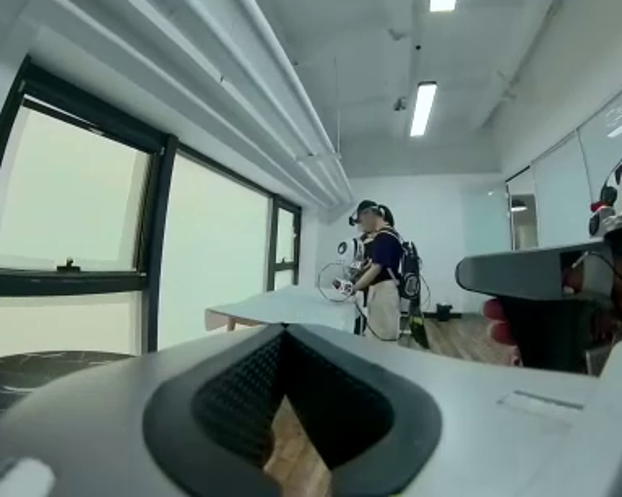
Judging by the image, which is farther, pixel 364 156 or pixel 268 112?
pixel 364 156

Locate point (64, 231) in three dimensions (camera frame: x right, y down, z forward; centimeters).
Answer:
(-112.2, -2.9, 80.0)

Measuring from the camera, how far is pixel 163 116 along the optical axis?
1.015 metres

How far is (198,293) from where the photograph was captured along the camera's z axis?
1769 mm

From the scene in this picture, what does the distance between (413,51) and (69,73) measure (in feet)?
10.537

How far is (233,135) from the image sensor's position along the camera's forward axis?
1.512 meters

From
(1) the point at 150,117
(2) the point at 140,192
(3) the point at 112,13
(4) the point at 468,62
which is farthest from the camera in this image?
(4) the point at 468,62

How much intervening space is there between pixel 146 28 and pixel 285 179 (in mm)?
1901

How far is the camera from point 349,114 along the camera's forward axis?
3.500 metres

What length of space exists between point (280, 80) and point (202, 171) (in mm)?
980

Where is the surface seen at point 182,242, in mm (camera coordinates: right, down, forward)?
(-887, -19, 1563)

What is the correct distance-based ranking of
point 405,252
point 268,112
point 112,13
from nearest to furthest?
1. point 112,13
2. point 268,112
3. point 405,252

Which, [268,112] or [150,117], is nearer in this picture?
[150,117]

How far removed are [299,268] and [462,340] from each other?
8.221ft

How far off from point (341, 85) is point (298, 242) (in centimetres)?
240.3

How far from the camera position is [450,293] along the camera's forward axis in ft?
13.122

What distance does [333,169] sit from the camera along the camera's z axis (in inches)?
106.04

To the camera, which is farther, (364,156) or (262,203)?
(364,156)

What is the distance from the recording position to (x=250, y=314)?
1447mm

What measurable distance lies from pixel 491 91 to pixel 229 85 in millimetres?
3869

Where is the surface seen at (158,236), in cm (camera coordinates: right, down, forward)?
(-88.2, -4.7, 125.9)

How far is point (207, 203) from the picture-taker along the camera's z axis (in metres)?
1.794

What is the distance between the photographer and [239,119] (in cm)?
153.4
